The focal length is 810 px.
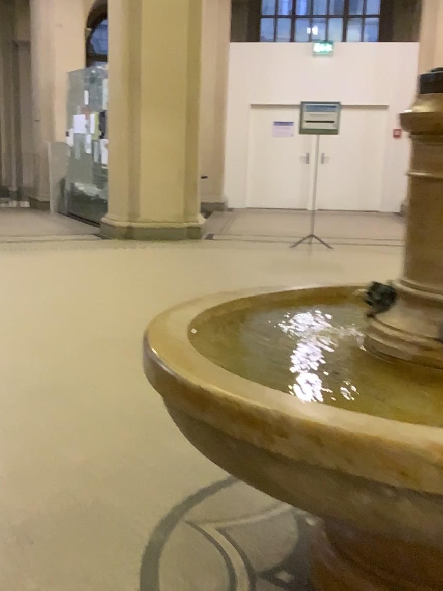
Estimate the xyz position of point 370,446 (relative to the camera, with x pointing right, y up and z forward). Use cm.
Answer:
(29, -30, 164)

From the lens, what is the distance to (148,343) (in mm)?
2309

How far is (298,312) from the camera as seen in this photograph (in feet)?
10.2

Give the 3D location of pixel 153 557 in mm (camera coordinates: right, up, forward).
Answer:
(-201, -766, 2373)

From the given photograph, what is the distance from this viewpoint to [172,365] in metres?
2.08

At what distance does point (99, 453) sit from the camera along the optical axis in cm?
353

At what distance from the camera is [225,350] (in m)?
2.55

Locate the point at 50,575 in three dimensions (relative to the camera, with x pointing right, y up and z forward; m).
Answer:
(-0.54, -0.88, 2.53)

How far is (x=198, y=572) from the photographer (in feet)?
8.54

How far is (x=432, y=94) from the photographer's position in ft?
7.39

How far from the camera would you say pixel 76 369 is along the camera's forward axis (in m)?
4.64

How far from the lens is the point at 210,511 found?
9.91 ft
